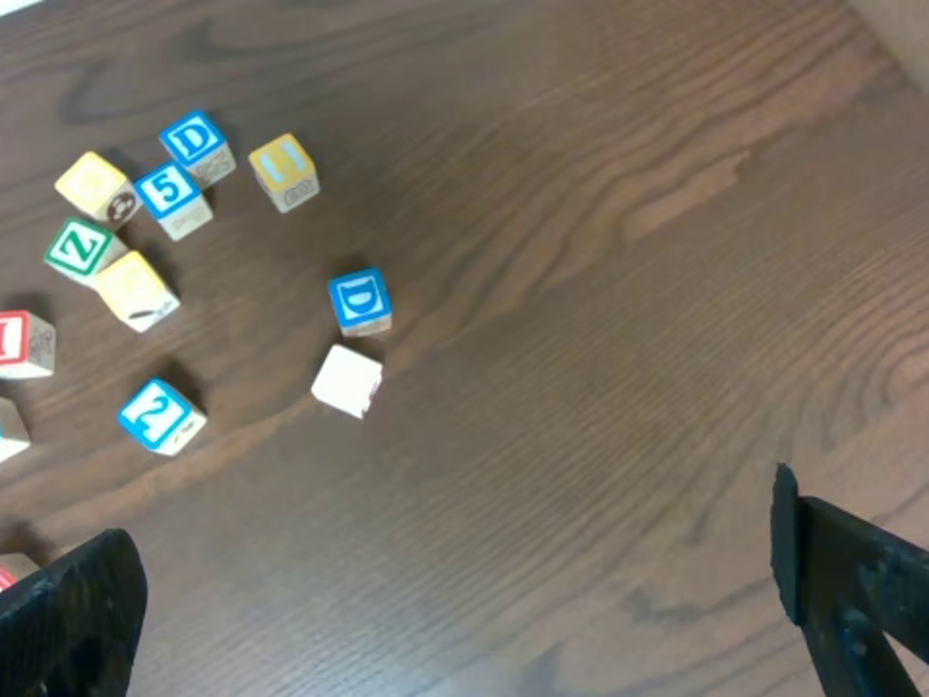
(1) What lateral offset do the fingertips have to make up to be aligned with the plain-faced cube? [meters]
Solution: 0.06 m left.
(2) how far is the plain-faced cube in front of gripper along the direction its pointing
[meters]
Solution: 0.24 m.
